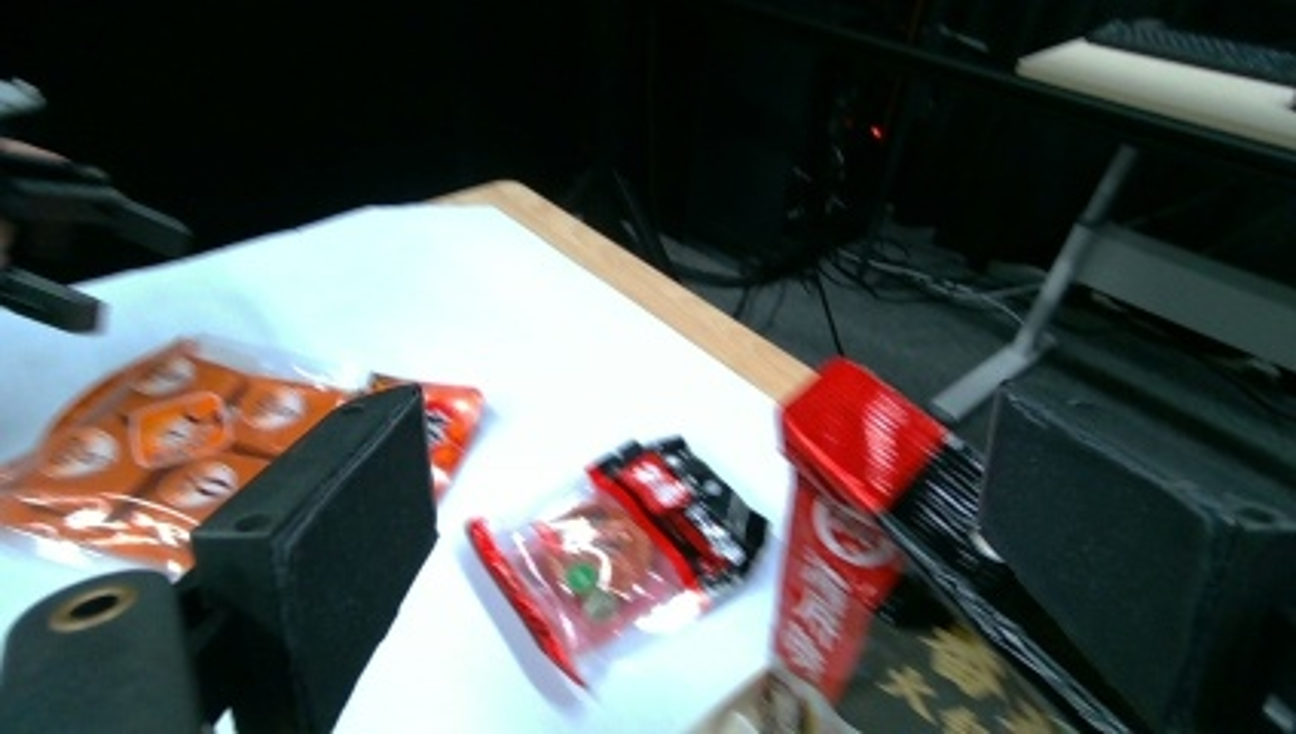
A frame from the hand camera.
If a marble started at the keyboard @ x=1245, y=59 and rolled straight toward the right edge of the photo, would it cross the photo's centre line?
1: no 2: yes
1

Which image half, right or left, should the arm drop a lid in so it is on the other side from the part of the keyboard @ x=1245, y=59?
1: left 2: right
1

